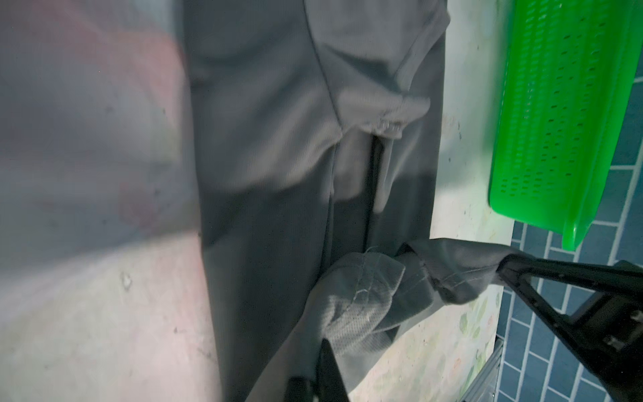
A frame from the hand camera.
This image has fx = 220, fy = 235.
Which is farther out, pixel column 337, row 183 or pixel column 122, row 152?
Pixel column 337, row 183 is deeper.
Which is farther out, pixel column 314, row 243 or pixel column 116, row 258?
Pixel column 314, row 243 is deeper.
What's the range from the camera to pixel column 208, row 21?
Somewhere near 0.100 m.
How far does the camera sit from pixel column 142, row 62?
Close to 0.095 m.
Pixel column 244, row 64 closer than 0.066 m to the lens? (yes/no)
no
Work out how far pixel column 122, row 152 is from pixel column 116, row 258.
I'd say 0.044 m.
